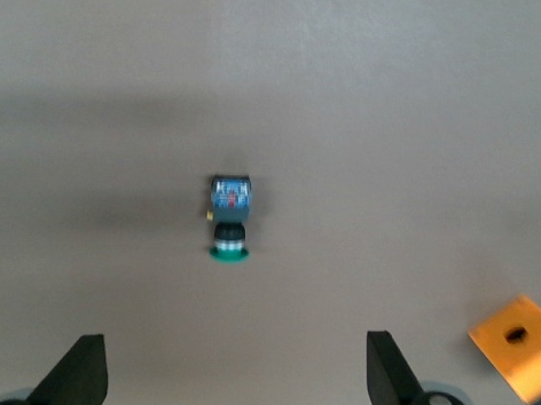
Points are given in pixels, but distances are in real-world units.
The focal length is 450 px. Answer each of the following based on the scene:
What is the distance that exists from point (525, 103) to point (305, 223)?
23.3cm

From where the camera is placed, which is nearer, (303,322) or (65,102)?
(65,102)

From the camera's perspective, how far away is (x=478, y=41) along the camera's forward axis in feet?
1.274

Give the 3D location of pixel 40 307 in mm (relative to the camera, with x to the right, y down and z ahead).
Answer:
(-230, 105, 444)

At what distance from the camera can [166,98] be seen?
39.2cm

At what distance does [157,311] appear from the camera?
45.2cm

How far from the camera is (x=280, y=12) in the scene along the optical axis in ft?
1.225

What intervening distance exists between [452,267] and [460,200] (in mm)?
70

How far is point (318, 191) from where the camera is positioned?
424 mm

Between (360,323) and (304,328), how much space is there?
0.059 meters

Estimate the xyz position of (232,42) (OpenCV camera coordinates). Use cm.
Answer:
(-3.4, -14.0, 38.0)

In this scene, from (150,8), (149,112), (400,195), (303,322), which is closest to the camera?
(150,8)

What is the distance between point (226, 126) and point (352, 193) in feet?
0.445

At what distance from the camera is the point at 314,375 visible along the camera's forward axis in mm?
483

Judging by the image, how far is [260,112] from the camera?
39.9 cm

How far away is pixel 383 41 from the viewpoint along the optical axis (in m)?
0.385

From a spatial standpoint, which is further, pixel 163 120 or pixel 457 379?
pixel 457 379

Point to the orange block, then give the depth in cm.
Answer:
[527, 350], 41.8 cm
